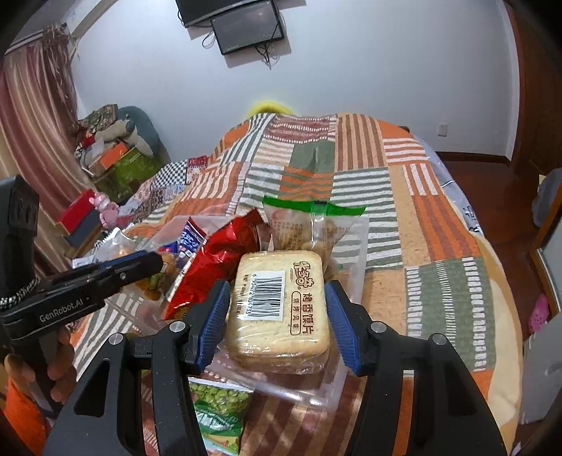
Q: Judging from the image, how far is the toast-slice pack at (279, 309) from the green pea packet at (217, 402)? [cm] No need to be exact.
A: 11 cm
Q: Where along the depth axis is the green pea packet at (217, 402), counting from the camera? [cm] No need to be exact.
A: 13 cm
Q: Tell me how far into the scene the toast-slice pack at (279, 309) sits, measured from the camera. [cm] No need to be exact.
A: 11 cm
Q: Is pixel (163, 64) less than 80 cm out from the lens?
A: no
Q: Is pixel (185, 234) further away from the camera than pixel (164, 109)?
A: no
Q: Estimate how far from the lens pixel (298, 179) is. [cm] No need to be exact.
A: 47 cm
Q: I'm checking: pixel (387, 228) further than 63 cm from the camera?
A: no
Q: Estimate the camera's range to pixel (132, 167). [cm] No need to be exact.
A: 129 cm
